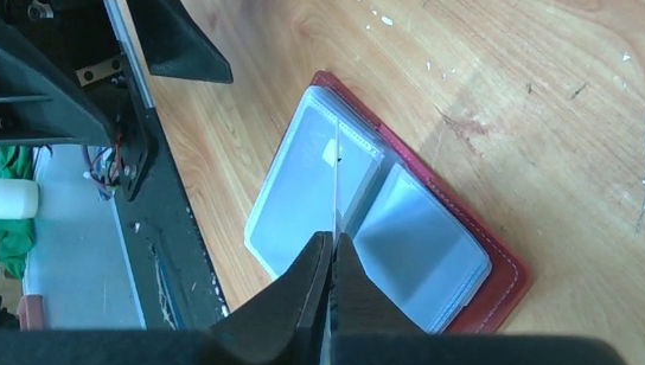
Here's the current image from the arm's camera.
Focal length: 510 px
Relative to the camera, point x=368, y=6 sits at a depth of 0.25 m.
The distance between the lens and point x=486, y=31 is 0.20 m.
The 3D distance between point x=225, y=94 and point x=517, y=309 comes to 0.26 m.
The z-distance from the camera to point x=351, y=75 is 0.26 m.
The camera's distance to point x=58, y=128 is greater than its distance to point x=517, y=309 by 0.08 m.
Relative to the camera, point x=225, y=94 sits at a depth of 0.37 m.
